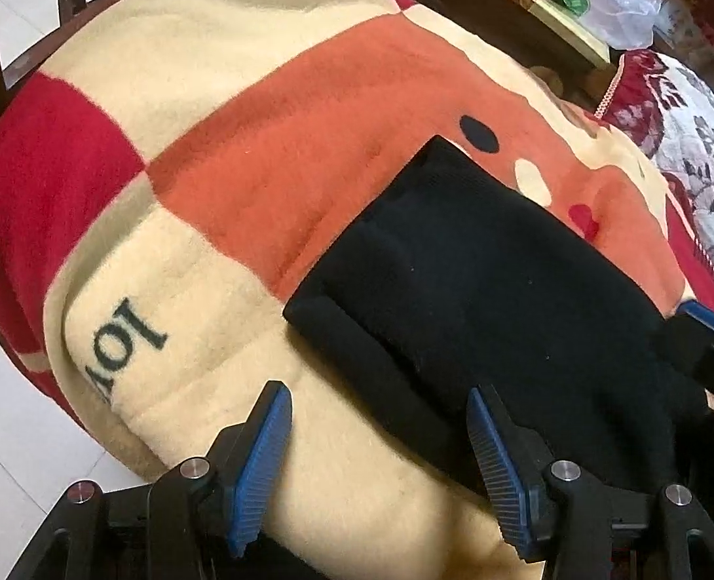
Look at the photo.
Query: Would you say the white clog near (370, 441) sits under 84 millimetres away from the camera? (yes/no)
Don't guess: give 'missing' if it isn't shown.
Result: missing
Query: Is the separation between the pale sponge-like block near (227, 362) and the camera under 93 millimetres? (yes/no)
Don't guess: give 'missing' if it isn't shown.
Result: missing
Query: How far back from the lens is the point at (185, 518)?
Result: Around 62 millimetres
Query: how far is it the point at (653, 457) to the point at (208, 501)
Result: Around 187 millimetres
